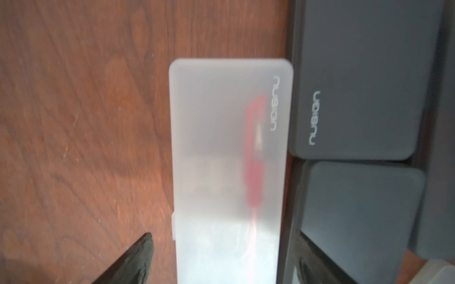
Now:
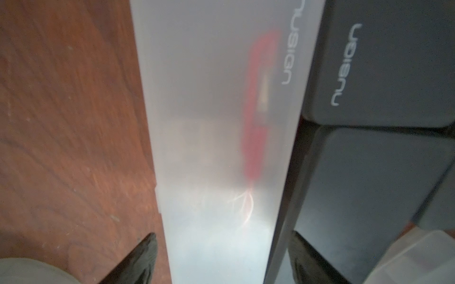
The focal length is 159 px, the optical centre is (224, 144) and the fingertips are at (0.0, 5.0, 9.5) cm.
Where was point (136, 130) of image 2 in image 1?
[159, 166]
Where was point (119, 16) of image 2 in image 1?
[157, 88]
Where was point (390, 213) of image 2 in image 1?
[387, 240]
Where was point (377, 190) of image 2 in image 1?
[367, 217]
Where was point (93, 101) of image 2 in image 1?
[129, 145]
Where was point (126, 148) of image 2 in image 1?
[148, 182]
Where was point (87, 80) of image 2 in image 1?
[127, 129]
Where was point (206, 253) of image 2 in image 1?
[215, 281]
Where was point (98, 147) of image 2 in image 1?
[126, 181]
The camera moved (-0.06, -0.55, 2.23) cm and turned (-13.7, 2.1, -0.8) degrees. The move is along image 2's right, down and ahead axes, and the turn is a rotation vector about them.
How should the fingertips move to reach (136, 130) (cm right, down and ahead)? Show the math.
Match in image 1: (159, 166)
Lens distortion: small
Corrected for the turn = (159, 166) rotated by (13.7, -2.1, 0.8) degrees = (152, 127)
Disparity in x = 152 - 136 = 16 px
Pixels from centre = 152 - 224 = -72 px
Depth = (focal length × move right - pixels from centre × move ahead) / disparity = (159 × (-0.06) - (-72) × 2.23) / 16 = (-9.54 - (-160.56)) / 16 = 151.02 / 16 = 9.4 cm
Right of the camera = (x - centre x) × depth / focal length = (136 - 224) × 9.4 / 159 = -5.2 cm
Down from the camera = (y - centre y) × depth / focal length = (130 - 144) × 9.4 / 159 = -0.8 cm
From the fingertips = (right, down, depth) - fingertips = (-5.2, -0.8, 9.4) - (0.0, 5.0, 9.5) = (-5.2, -5.8, -0.1) cm
Between the fingers? no
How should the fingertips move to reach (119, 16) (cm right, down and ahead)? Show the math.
Match in image 1: (157, 88)
Lens distortion: small
Corrected for the turn = (157, 88) rotated by (13.7, -2.1, 0.8) degrees = (142, 38)
Disparity in x = 142 - 119 = 23 px
Pixels from centre = 142 - 224 = -82 px
Depth = (focal length × move right - pixels from centre × move ahead) / disparity = (159 × (-0.06) - (-82) × 2.23) / 23 = (-9.54 - (-182.86)) / 23 = 173.32 / 23 = 7.5 cm
Right of the camera ≈ -4.9 cm
Down from the camera ≈ -5.7 cm
From the fingertips = (right, down, depth) - fingertips = (-4.9, -5.7, 7.5) - (0.0, 5.0, 9.5) = (-4.9, -10.7, -2.0) cm
Between the fingers? no
